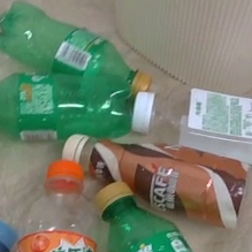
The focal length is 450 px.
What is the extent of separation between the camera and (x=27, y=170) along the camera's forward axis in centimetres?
42.0

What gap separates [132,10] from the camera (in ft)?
1.629

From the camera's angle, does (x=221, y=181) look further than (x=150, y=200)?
No

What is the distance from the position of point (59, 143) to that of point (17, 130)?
44mm

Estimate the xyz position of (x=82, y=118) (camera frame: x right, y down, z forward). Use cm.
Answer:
(-3.8, -0.7, 41.0)

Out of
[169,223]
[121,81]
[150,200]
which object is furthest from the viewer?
[121,81]

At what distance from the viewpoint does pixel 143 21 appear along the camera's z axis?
489 millimetres

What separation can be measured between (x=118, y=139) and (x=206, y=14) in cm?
14.4

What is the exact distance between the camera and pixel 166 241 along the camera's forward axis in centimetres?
31.6

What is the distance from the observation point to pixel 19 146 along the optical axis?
437 millimetres

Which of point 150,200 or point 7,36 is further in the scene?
point 7,36

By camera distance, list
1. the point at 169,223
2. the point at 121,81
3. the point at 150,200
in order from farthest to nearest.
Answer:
1. the point at 121,81
2. the point at 150,200
3. the point at 169,223

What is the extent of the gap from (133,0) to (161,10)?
4.4 cm

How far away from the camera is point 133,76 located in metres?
0.462

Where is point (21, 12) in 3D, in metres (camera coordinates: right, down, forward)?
(-0.103, -0.113, 0.467)

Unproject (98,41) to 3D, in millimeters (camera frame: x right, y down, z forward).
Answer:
(-27, -84, 461)

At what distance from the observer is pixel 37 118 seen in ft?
1.319

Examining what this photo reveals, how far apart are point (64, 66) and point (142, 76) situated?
7.7cm

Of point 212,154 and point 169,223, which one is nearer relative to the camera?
point 169,223

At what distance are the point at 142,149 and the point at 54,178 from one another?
0.248ft

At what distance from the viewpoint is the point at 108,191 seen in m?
0.362

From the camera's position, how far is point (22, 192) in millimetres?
405
